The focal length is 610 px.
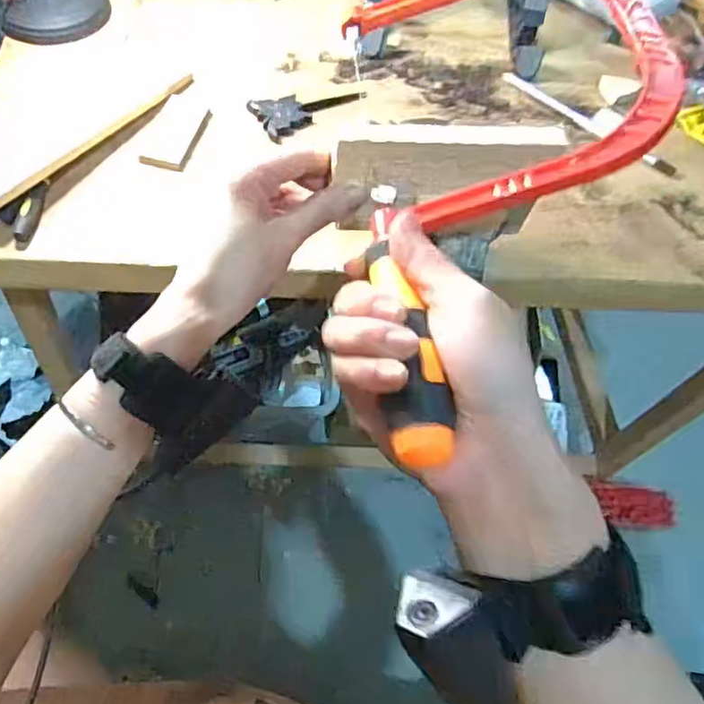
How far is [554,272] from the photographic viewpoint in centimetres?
47.1

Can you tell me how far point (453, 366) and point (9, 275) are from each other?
339mm

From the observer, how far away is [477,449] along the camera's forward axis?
0.812ft

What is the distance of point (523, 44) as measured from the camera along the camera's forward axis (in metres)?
0.599

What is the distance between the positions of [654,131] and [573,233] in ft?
0.694

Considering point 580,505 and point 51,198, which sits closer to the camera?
point 580,505

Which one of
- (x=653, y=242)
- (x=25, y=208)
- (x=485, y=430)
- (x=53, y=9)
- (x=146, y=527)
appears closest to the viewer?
(x=485, y=430)

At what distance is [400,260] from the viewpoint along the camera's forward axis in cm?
27.2

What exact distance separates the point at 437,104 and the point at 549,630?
17.56 inches

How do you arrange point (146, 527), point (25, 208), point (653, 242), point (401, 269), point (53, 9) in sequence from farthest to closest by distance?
point (146, 527) → point (53, 9) → point (653, 242) → point (25, 208) → point (401, 269)

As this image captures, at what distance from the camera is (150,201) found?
1.528 ft

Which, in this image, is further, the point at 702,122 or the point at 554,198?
the point at 702,122

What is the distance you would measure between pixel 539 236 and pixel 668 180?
0.412ft

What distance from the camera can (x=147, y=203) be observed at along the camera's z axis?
0.464m

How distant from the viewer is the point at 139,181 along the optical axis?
0.464m

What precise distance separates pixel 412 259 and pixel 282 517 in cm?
75.1

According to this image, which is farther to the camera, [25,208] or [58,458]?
[25,208]

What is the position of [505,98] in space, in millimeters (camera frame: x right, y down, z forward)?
(129, -223, 572)

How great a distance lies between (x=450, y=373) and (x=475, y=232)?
0.431ft

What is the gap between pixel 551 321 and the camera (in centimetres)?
106.6

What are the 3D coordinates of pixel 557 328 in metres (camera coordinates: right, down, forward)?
(0.317, -0.037, 1.046)

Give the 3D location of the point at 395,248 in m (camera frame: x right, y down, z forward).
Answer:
(0.017, -0.045, 0.275)

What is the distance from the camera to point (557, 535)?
0.829 feet
